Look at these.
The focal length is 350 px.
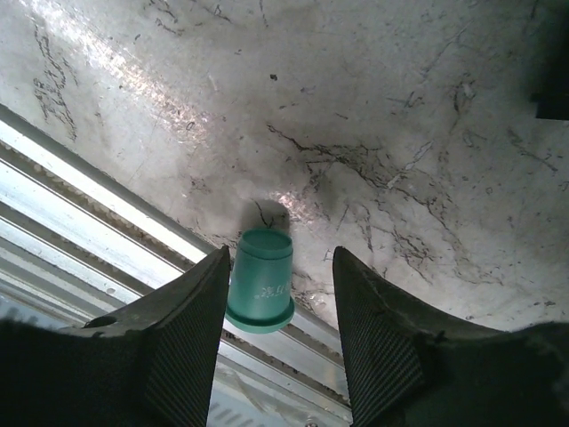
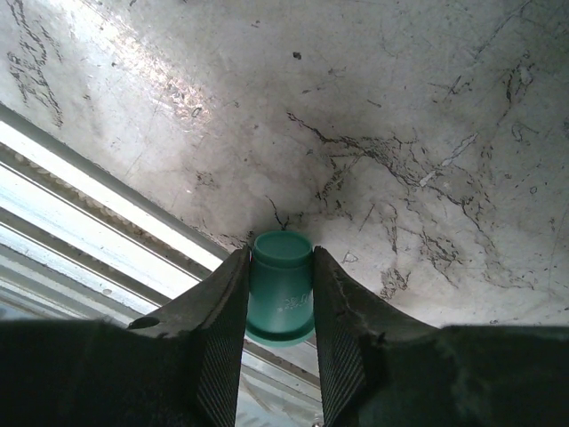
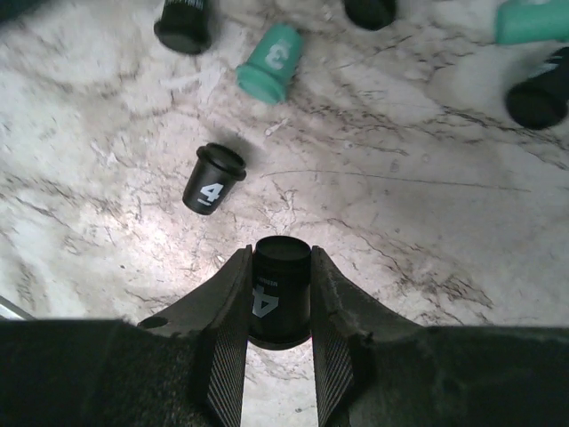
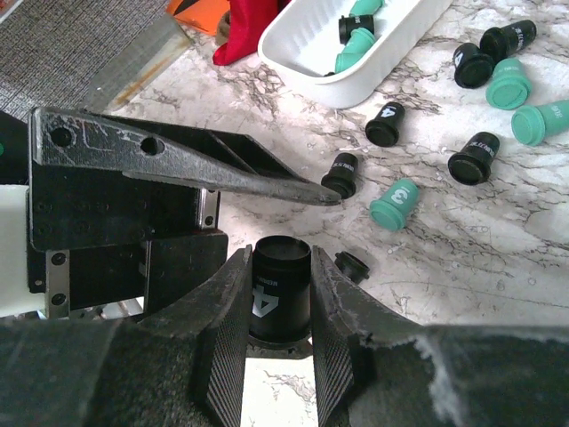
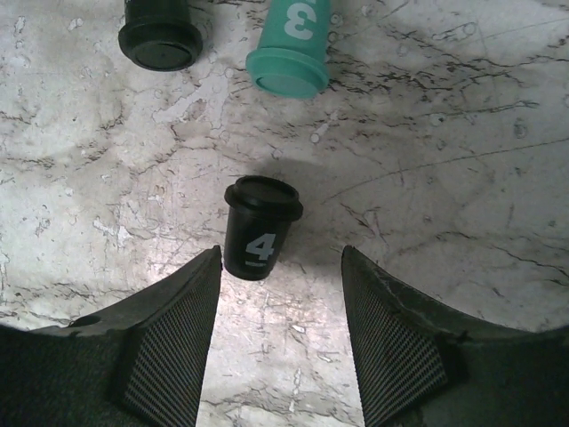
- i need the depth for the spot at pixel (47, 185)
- 20.1 centimeters
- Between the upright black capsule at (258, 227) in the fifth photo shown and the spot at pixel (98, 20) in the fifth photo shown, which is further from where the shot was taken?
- the spot at pixel (98, 20) in the fifth photo shown
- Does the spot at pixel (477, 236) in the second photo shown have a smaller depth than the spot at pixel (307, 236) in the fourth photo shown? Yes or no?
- yes
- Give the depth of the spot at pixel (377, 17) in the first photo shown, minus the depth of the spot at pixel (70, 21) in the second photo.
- 2.0 centimeters
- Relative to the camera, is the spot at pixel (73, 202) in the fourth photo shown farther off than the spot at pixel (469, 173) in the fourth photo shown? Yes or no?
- no
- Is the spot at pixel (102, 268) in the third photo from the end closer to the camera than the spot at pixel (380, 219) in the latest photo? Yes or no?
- no
